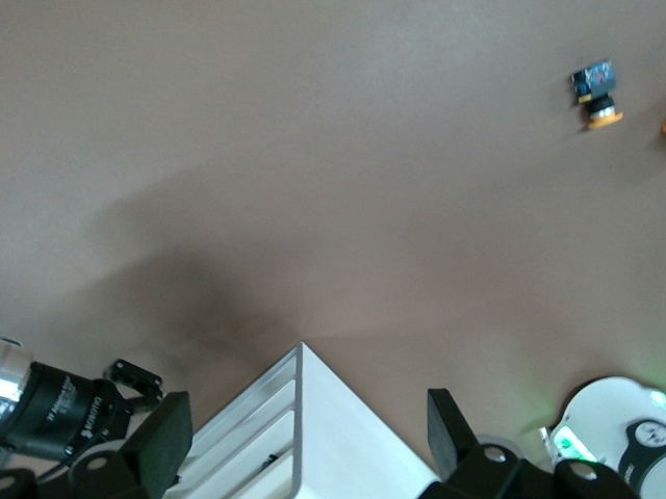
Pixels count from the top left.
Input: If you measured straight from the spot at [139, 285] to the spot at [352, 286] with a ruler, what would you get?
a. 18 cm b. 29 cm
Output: b.
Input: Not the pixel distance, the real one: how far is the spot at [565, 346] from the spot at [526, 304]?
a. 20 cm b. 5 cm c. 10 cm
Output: c.
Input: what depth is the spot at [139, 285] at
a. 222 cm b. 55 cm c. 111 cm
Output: b.
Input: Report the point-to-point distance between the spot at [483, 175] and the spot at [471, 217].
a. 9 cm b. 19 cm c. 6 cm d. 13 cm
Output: c.
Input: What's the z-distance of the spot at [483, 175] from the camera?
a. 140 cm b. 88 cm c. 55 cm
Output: c.
